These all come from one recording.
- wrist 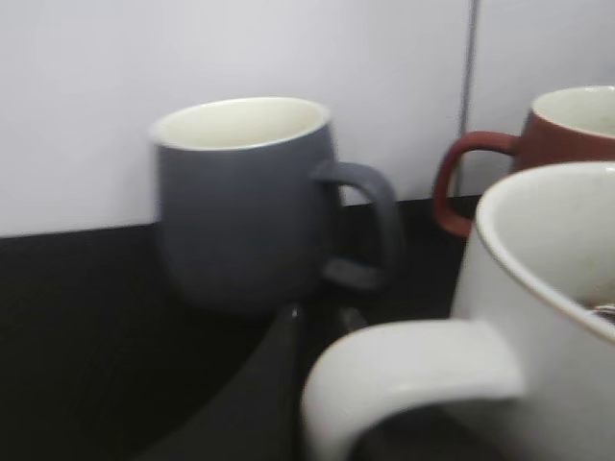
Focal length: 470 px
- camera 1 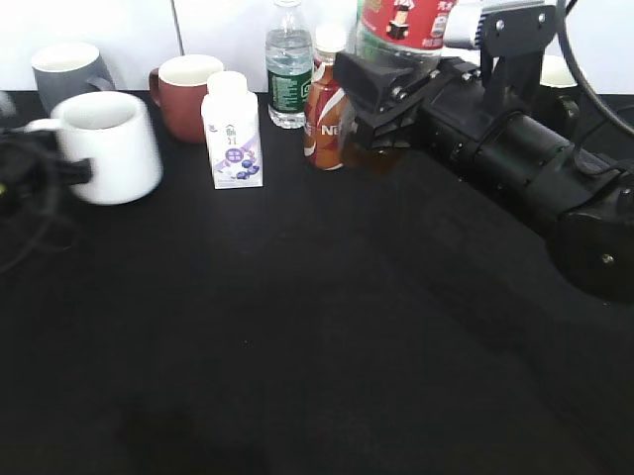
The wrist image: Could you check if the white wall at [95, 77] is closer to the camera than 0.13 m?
no
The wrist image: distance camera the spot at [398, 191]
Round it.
0.30 m
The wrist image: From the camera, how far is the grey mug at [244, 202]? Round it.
0.18 m
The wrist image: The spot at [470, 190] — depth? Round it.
0.30 m
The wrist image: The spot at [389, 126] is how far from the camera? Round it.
0.28 m
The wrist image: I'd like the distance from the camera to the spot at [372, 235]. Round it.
0.26 m
